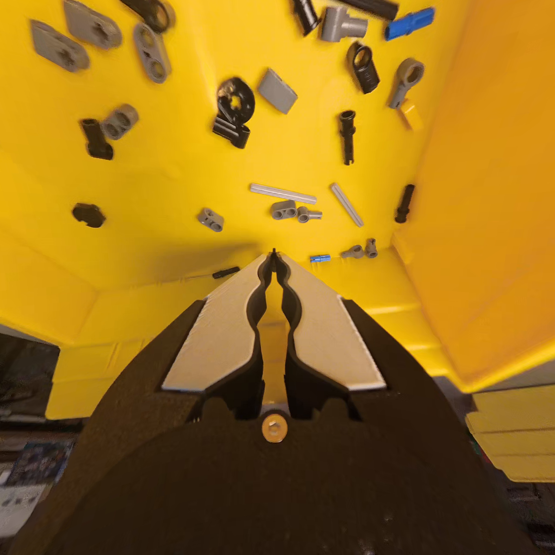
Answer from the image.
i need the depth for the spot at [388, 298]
0.161 m

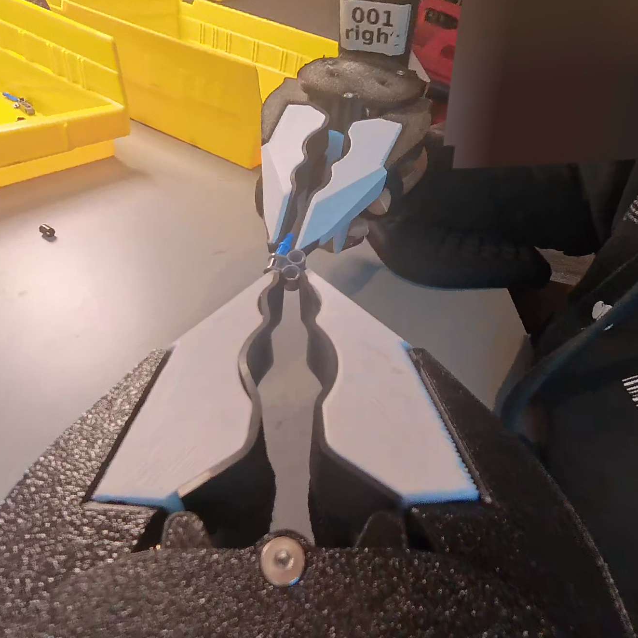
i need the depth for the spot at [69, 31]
0.337 m

